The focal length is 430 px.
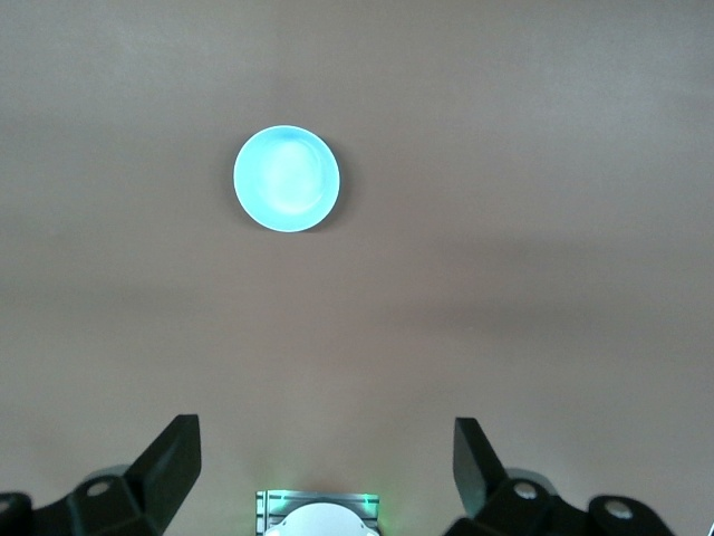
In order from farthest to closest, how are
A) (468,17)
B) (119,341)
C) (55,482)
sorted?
(55,482) → (119,341) → (468,17)

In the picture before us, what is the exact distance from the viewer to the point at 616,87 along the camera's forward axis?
1.679 ft

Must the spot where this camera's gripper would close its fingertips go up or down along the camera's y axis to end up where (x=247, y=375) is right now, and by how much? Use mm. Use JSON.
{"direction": "down", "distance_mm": 90}

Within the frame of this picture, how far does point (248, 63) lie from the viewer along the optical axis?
1.623ft

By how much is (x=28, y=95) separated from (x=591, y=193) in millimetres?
690

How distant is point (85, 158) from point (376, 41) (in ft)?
1.227

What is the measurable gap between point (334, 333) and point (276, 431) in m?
0.182

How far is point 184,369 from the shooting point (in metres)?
0.603

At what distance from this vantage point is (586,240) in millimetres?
564

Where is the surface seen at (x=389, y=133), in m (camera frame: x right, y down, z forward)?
(0.036, -0.165, 0.522)

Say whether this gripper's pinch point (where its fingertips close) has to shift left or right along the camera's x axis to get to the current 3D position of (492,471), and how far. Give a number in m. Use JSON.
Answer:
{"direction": "right", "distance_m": 0.046}

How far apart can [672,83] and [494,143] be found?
22.0 centimetres

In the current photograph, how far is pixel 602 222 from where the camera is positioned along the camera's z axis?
0.558 meters

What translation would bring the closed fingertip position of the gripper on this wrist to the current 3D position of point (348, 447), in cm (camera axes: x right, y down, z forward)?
(-0.6, 20.7, 48.4)

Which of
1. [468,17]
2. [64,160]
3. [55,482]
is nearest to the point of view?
[468,17]

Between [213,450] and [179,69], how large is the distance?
0.525 metres

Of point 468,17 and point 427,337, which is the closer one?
point 468,17

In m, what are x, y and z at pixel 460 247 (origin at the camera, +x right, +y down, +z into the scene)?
(0.131, -0.029, 0.563)

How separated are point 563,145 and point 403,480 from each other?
53.3 centimetres

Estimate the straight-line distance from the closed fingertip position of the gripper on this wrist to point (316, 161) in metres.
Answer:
0.412

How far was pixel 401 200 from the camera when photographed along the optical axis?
21.47 inches

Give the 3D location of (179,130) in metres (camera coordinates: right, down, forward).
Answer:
(-0.216, -0.167, 0.513)

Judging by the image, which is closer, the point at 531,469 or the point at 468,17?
the point at 468,17

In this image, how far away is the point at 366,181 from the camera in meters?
0.538

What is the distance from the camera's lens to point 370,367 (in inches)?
23.98

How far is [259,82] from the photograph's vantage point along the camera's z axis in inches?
19.72

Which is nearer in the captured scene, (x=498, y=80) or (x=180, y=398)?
(x=498, y=80)
